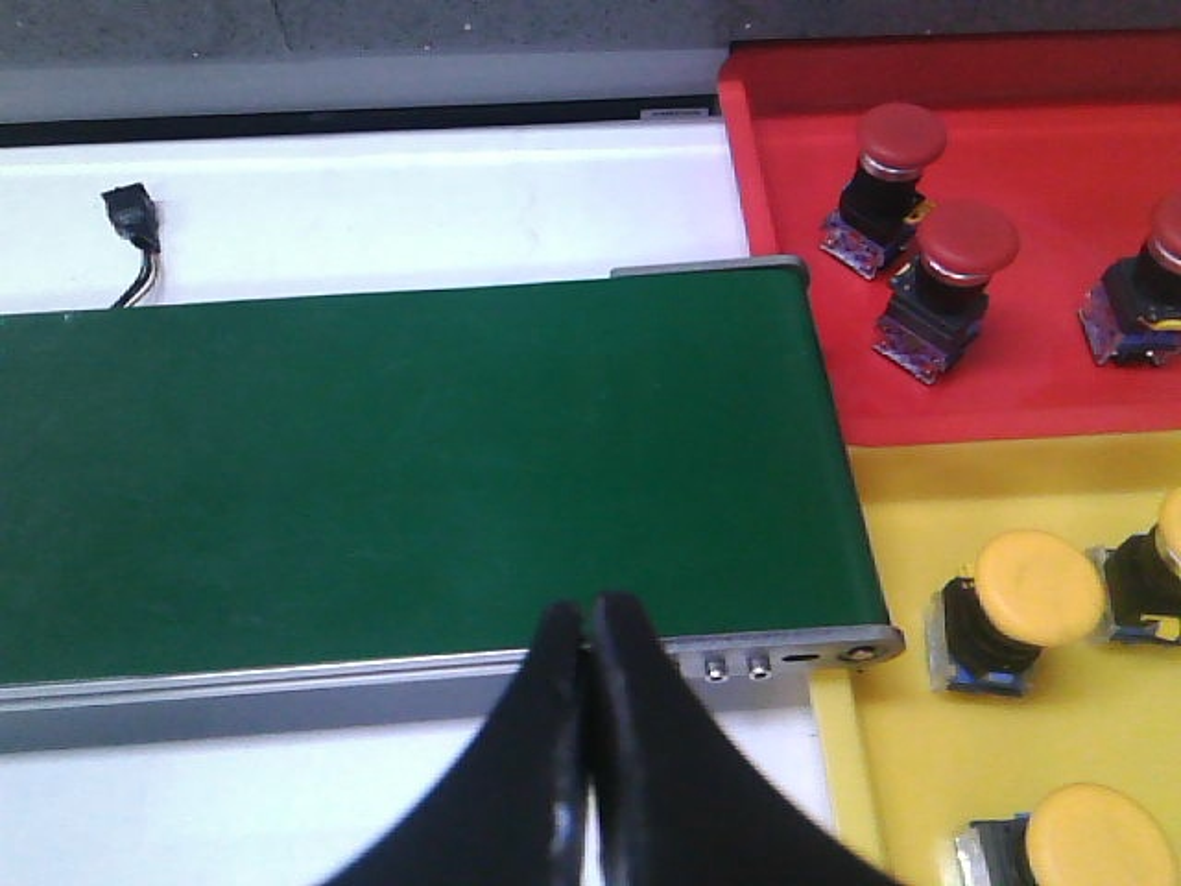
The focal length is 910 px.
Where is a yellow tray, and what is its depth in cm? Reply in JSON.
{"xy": [932, 761], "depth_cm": 32.4}
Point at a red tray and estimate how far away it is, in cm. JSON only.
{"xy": [1063, 120], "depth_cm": 49.8}
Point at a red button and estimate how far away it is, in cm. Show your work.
Location: (905, 137)
Edge pixels: (858, 136), (945, 136)
Span in the image = 945 − 858 = 87 px
Real span ≈ 3.6 cm
Distance from the camera = focal length × real span ÷ span in the image = 910 × 3.6 ÷ 87 = 37.7 cm
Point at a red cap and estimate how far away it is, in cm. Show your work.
Location: (969, 240)
Edge pixels: (935, 209), (996, 270)
Span in the image = √((996 − 935)² + (270 − 209)²) = 86 px
Real span ≈ 3.5 cm
Distance from the camera = focal length × real span ÷ span in the image = 910 × 3.5 ÷ 86 = 37.0 cm
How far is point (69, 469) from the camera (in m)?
0.32
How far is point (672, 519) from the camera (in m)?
0.30
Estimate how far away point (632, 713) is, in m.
0.08
